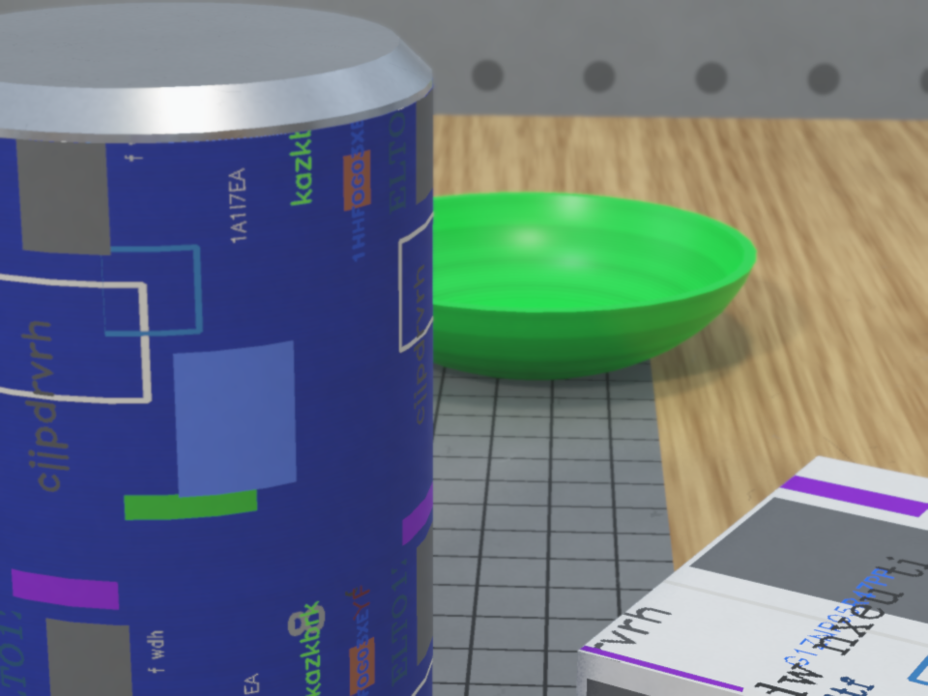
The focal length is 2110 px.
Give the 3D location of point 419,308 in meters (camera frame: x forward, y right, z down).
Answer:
(0.252, -0.005, -0.005)

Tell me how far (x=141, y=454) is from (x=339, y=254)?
0.102 feet

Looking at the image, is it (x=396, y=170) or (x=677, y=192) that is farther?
(x=677, y=192)

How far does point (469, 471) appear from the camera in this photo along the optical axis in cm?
45.0

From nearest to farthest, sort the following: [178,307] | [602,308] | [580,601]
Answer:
[178,307] < [580,601] < [602,308]

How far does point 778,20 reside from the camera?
94.4 cm

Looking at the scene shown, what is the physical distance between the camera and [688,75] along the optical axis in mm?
953

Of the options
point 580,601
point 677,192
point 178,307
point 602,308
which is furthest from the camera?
point 677,192

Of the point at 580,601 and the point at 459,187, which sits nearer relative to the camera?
the point at 580,601

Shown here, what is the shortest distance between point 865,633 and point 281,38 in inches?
5.09

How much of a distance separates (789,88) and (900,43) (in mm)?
53

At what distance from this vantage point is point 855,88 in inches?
37.50

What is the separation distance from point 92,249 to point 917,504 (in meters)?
0.184

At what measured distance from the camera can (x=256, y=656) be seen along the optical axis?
244mm

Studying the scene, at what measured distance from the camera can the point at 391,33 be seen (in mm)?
257

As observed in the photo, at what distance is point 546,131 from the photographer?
0.769 metres

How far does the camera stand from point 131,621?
23.9 cm

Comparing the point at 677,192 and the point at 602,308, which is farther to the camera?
the point at 677,192

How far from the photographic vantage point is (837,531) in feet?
1.150

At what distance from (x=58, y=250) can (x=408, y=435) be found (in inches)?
1.97

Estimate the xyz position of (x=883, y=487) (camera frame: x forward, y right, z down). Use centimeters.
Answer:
(36.9, 7.3, 2.4)

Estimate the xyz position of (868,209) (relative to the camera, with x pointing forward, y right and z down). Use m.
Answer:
(0.665, 0.128, -0.044)

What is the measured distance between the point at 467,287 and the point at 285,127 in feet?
1.087
